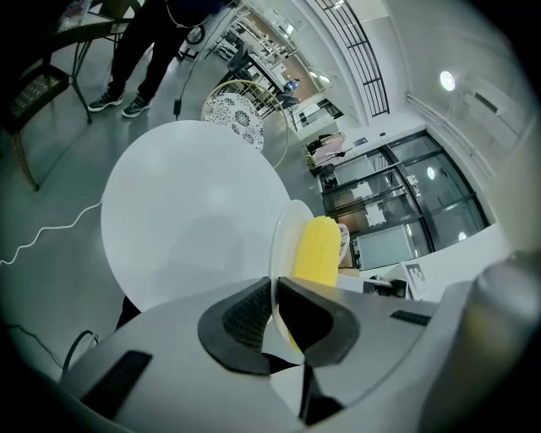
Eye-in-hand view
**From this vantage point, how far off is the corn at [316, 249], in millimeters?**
~130 millimeters

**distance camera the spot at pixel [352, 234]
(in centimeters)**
~320.9 centimeters

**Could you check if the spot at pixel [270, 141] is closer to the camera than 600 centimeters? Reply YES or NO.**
YES

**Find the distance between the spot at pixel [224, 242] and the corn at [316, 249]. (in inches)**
~7.2 inches

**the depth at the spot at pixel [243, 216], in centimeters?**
~30.8 centimeters

